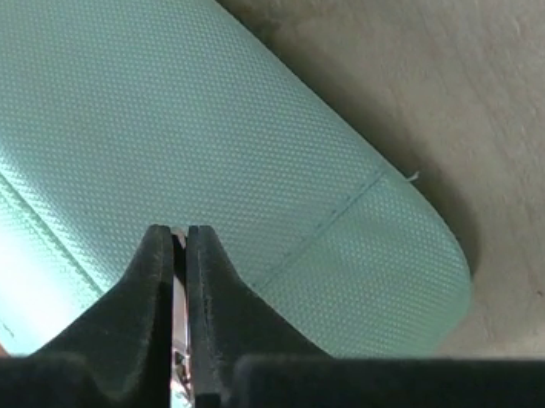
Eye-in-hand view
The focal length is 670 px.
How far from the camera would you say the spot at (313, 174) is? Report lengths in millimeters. Somewhere near 190 mm.
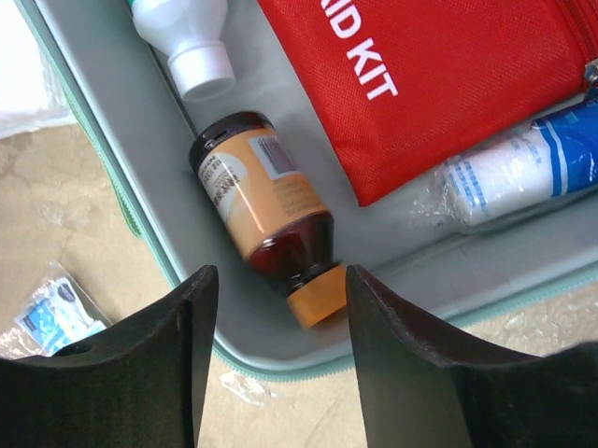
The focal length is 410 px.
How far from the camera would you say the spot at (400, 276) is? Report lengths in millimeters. Somewhere near 194 mm.
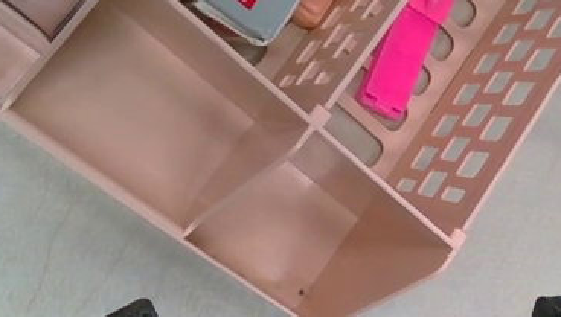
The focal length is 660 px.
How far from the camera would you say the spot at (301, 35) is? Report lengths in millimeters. Somewhere near 320 mm.
